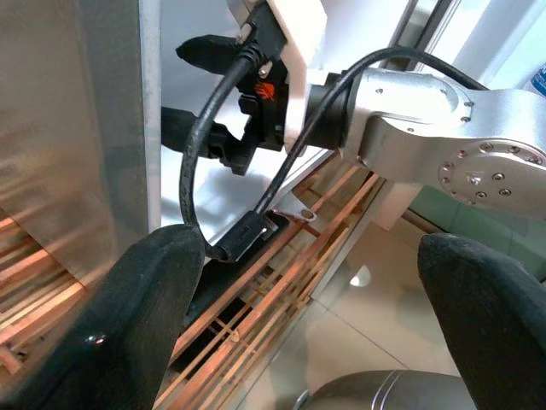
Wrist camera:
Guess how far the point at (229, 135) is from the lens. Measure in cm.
22.0 cm.
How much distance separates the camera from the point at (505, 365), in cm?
6.7 cm.
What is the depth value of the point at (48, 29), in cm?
11.8 cm.
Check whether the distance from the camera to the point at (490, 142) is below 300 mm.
Yep.
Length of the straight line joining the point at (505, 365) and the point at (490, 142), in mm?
143 mm.
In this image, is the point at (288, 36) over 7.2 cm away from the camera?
Yep.
